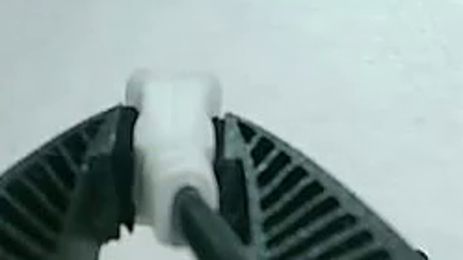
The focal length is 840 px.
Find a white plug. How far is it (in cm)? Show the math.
Position in the image: (179, 104)
Opposite edges: (136, 157), (212, 157)
Apparent size = 212 - 136 = 76 px
True size ≈ 1.2 cm
Distance from the camera = focal length * true size / apparent size = 840 * 1.2 / 76 = 13.3 cm
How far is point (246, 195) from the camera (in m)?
0.110
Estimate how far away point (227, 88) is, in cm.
34.9
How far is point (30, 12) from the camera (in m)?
0.440
